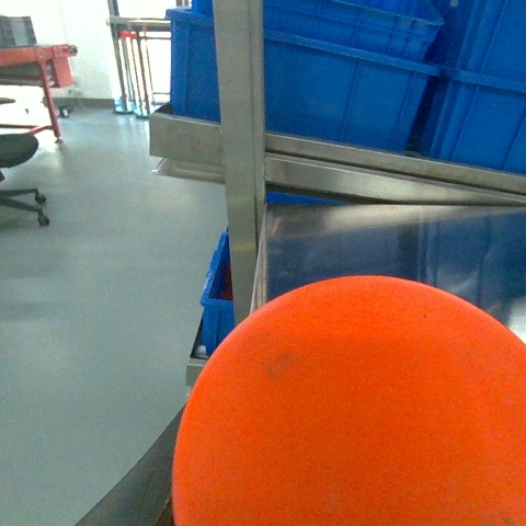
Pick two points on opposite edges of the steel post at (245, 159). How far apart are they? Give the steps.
Physical size ~ 6.3 cm
Edges: (223, 161), (263, 159)
Size in pixels = sqrt((263 - 223)**2 + (161 - 159)**2) = 40 px
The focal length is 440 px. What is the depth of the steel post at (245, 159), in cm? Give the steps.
Distance = focal length * physical size / size in pixels = 440 * 6.3 / 40 = 69.3 cm
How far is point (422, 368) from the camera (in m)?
0.067
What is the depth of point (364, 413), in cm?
6.3
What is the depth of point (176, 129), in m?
0.714
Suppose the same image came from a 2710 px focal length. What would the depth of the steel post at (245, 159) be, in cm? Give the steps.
Distance = focal length * physical size / size in pixels = 2710 * 6.3 / 40 = 426.8 cm
